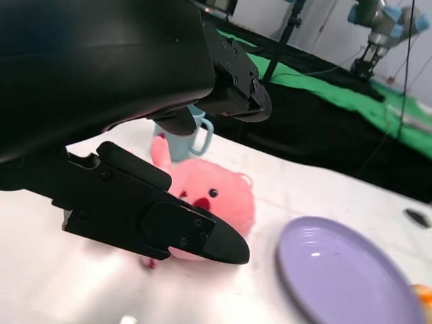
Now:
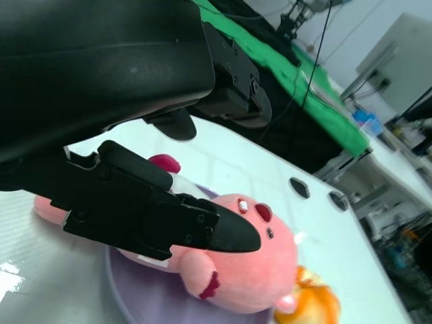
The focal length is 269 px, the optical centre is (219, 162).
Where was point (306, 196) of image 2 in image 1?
[427, 225]
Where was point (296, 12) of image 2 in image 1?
[370, 54]
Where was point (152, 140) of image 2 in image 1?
[278, 188]
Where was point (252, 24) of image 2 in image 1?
[329, 74]
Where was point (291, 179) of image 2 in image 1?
[407, 210]
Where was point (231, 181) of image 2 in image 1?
[348, 216]
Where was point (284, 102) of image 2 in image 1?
[378, 138]
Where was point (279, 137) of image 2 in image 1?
[379, 172]
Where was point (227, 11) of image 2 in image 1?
[305, 70]
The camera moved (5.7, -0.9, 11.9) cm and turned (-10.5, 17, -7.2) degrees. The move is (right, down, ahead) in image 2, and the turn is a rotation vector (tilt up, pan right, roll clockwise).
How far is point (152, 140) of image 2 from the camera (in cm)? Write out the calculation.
Match in image 1: (278, 188)
Lens distortion: small
With the camera's turn undone = (278, 188) rotated by (10.5, -17, 7.2) degrees = (197, 140)
Parallax in x = 197 − 152 = 45 px
Pixels from centre = 197 − 219 = -22 px
Depth = (focal length × move right − pixels from centre × move ahead) ÷ parallax = (269 × 5.7 − (-22) × 11.9) ÷ 45 = (1533.3 − (-261.8)) ÷ 45 = 1795.1 ÷ 45 = 39.9 cm
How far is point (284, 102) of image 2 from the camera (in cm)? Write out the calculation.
Match in image 1: (378, 138)
Lens distortion: small
With the camera's turn undone = (378, 138) rotated by (10.5, -17, 7.2) degrees = (291, 106)
Parallax in x = 291 − 284 = 7 px, too small to triangulate
Depth ≈ 82.1 cm
